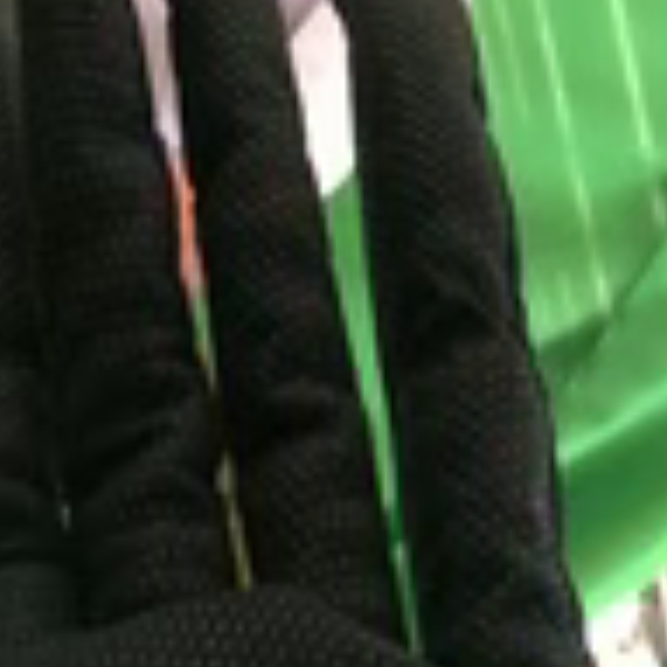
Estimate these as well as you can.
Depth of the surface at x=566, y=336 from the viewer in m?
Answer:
about 1.60m
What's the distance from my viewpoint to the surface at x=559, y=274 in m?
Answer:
about 1.58m
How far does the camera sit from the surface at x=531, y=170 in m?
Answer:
about 1.57m
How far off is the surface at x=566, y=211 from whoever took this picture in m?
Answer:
about 1.57m
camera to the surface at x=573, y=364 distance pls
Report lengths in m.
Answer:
about 1.60m
